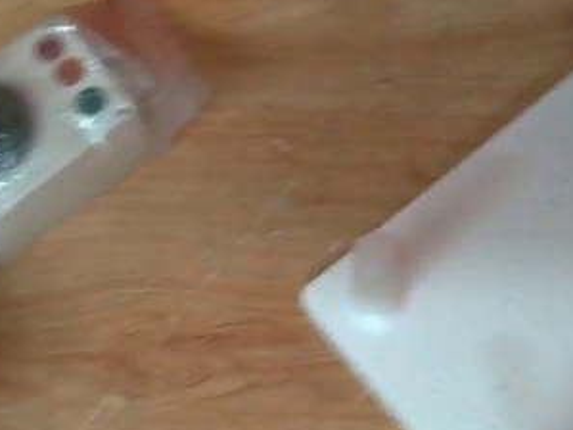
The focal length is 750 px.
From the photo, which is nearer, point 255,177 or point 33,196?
point 33,196

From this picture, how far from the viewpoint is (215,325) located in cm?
28.3

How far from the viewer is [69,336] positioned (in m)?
0.287

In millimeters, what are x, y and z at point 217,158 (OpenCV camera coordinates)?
(-29, -23, 308)

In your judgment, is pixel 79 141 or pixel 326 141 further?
pixel 326 141

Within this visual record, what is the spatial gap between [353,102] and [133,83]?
0.297 ft

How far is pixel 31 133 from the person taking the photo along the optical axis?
0.899 feet

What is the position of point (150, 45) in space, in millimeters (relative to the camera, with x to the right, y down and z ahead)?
(-57, -71, 310)

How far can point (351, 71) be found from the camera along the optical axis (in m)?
0.315

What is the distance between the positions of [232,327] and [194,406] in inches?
1.29

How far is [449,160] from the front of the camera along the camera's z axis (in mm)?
297

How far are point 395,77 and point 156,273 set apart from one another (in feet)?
0.408

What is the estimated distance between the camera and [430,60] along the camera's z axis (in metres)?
0.313

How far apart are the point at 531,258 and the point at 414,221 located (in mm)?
40

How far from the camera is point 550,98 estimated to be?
0.286m

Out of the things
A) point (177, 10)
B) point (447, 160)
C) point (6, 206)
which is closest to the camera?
point (6, 206)

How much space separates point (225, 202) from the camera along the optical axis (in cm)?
30.1

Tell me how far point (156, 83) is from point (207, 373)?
0.113 m

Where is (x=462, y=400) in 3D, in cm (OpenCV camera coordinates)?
(5.7, 6.1, 25.1)

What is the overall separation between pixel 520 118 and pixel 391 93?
0.051 metres

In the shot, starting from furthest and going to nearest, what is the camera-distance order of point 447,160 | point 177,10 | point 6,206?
point 177,10
point 447,160
point 6,206

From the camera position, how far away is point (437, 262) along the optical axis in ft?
0.882

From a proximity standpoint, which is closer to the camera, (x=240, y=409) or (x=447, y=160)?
(x=240, y=409)
